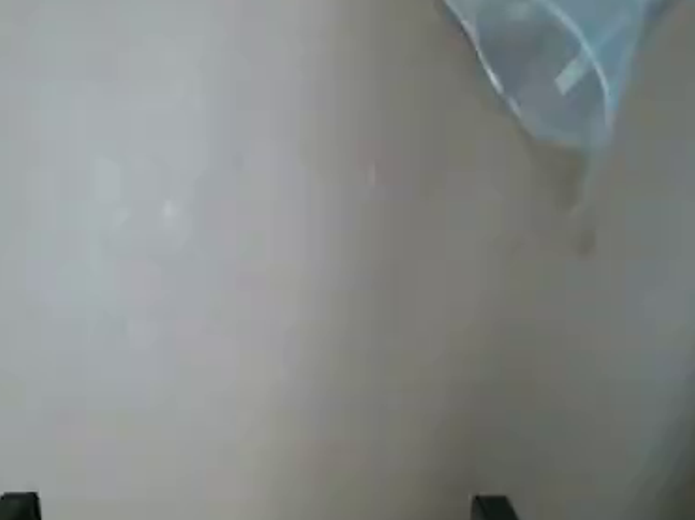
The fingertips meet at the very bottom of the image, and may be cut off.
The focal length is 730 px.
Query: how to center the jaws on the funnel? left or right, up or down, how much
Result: right: 14cm and up: 14cm
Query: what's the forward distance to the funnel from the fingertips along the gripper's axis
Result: 24cm
